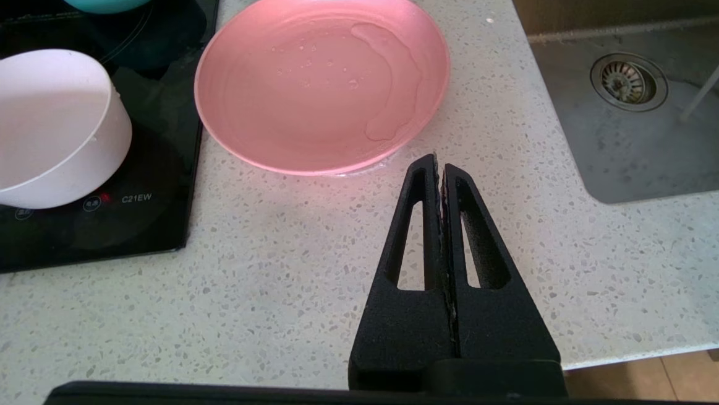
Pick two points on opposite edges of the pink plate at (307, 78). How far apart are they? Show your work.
Real size: about 20.0 cm
Edge pixels: (196, 78), (448, 78)
Size in the image = 448 - 196 = 252 px
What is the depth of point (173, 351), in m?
0.252
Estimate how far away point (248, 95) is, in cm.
34.0
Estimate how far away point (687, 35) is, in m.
0.646
